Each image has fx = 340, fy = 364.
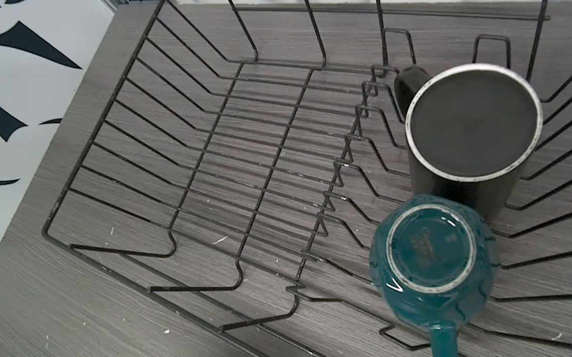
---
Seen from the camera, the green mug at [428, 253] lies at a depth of 6.9 inches.
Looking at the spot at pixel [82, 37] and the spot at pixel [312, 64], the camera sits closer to the spot at pixel [312, 64].
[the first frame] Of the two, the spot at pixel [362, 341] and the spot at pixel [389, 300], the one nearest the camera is the spot at pixel [389, 300].
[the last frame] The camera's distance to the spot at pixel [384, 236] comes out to 7.7 inches.
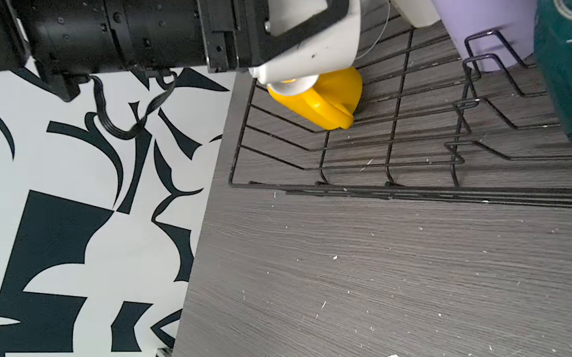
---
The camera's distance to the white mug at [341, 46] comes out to 10.5 inches.
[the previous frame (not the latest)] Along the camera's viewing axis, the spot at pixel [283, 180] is 16.0 inches out.
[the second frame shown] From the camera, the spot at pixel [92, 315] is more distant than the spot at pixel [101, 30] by 16.5 inches.
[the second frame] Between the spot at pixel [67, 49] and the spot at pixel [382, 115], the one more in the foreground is the spot at pixel [67, 49].
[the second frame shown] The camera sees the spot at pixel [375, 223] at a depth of 15.2 inches.
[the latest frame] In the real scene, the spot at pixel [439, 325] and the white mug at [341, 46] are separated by 9.5 inches, point to point.
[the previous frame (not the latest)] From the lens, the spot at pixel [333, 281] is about 13.2 inches away.
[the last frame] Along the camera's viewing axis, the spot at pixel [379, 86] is 17.5 inches out.
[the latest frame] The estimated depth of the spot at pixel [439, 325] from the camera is 11.6 inches.
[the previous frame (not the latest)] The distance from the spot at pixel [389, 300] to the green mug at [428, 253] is 1.5 inches.
